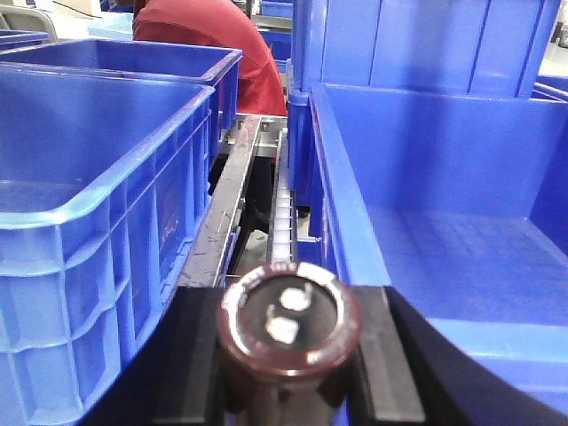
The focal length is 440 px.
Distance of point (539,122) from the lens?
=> About 0.554 m
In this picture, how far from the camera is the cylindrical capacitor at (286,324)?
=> About 0.087 m
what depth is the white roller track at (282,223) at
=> About 0.620 m
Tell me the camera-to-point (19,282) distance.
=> About 0.216 m
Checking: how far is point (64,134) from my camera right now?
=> About 0.598 m
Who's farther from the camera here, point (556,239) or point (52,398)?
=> Point (556,239)
